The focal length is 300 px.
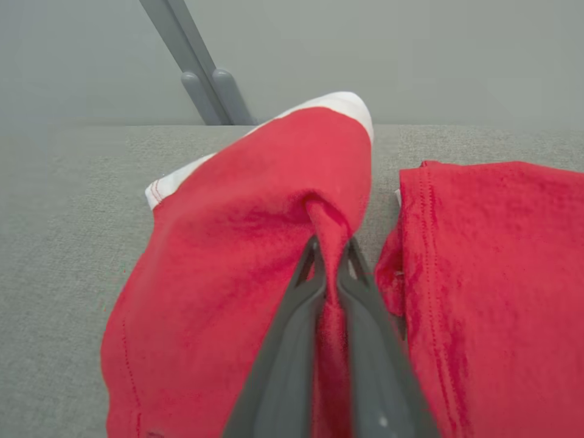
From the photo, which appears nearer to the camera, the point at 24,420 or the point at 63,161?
the point at 24,420

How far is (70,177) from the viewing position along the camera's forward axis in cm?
29.4

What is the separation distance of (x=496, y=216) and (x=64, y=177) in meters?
0.358

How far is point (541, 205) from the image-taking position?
0.156 m

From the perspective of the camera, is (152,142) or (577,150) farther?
(152,142)

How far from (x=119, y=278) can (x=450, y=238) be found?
0.719ft

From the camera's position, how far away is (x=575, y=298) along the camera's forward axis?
137 millimetres

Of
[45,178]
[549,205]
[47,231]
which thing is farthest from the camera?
[45,178]

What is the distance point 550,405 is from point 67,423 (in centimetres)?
25.3

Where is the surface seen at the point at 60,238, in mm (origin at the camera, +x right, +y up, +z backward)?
(-183, -16, -251)

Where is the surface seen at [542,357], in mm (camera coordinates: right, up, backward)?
(118, -66, -128)

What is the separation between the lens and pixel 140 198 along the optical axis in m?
0.259

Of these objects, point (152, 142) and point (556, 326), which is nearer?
point (556, 326)

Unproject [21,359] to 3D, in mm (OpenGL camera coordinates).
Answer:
(-175, -91, -202)

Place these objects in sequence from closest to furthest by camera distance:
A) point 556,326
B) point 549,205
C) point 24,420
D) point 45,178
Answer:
1. point 556,326
2. point 549,205
3. point 24,420
4. point 45,178

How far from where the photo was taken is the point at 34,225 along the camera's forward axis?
0.869ft

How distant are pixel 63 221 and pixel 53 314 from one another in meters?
0.082

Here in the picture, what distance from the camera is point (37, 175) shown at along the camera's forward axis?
307mm

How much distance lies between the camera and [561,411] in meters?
0.119

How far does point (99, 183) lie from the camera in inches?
11.10

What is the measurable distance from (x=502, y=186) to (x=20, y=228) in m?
0.368

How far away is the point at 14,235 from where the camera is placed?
0.263 meters

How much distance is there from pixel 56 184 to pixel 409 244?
31.4cm
